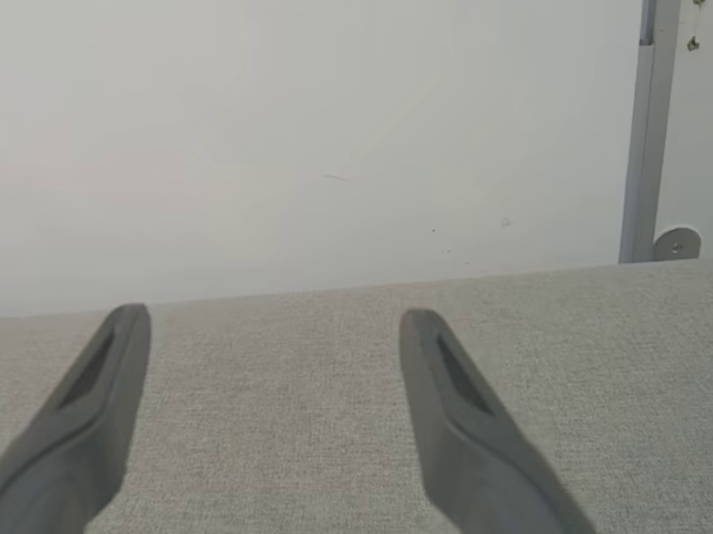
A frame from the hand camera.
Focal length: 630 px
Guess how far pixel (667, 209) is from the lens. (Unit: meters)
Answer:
That's 0.657 m.
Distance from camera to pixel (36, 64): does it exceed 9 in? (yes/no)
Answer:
yes
